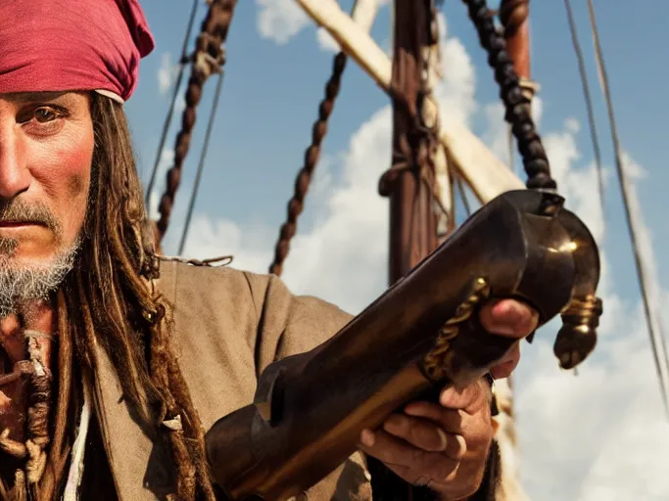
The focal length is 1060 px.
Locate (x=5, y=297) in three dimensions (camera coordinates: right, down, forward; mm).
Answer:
(-732, 106, 2352)

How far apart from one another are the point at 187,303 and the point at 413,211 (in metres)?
3.86

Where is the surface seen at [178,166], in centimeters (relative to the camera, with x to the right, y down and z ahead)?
(-109, -59, 744)

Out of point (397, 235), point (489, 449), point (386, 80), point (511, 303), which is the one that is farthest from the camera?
point (386, 80)

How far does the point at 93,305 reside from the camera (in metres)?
2.44

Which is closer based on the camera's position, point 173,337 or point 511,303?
point 511,303

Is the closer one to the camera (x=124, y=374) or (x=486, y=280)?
(x=486, y=280)

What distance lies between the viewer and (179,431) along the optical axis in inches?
86.9

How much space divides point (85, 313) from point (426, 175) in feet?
12.9

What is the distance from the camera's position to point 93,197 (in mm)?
2563

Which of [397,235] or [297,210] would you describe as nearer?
[397,235]

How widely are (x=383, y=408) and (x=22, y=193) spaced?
981 mm

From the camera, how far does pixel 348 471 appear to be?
2262 millimetres

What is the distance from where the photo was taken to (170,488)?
2193mm

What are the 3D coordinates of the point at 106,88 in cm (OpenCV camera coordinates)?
(-54, -39, 252)

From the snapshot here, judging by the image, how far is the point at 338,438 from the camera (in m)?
1.85

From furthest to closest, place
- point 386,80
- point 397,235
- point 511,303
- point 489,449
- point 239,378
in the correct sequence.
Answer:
point 386,80 → point 397,235 → point 239,378 → point 489,449 → point 511,303

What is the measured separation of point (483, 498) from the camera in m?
2.11

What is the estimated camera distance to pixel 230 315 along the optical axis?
258 centimetres

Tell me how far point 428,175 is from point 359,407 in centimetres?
444

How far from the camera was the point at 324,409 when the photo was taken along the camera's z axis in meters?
1.85

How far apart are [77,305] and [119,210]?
26cm

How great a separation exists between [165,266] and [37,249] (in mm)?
389
